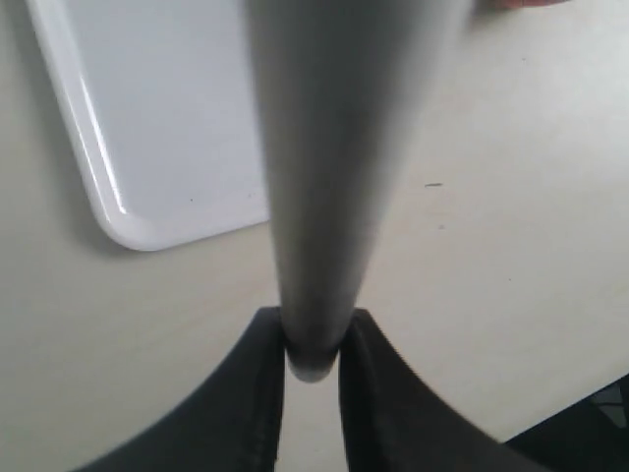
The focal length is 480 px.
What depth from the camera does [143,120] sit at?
0.304 m

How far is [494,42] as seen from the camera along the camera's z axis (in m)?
0.362

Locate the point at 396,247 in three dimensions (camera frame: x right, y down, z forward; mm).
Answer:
(61, 24, 351)

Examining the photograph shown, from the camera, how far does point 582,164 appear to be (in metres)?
0.387

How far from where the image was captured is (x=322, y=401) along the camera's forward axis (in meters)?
0.347

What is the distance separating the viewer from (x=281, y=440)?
341mm

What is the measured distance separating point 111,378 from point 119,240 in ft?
0.292

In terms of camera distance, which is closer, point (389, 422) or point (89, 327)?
point (389, 422)

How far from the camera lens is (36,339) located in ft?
0.978

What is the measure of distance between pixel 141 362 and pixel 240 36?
0.719ft

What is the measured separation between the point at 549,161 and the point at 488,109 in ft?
0.218

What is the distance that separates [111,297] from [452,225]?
24.2cm

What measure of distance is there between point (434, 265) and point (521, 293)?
0.078 meters

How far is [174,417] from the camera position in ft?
0.234

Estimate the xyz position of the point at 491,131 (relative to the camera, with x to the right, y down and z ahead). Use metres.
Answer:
(0.135, -0.062, 0.366)

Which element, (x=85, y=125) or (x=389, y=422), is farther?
(x=85, y=125)

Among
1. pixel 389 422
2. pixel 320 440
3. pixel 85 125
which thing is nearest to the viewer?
pixel 389 422

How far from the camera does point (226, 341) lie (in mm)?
326

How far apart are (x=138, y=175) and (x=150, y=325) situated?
0.097m

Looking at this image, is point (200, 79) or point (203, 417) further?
point (200, 79)

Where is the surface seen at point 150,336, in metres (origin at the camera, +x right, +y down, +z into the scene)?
(-0.104, 0.079, 0.314)

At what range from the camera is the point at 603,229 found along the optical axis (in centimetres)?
39.5

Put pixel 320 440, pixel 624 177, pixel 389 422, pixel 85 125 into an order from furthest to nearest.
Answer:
pixel 624 177 > pixel 320 440 > pixel 85 125 > pixel 389 422
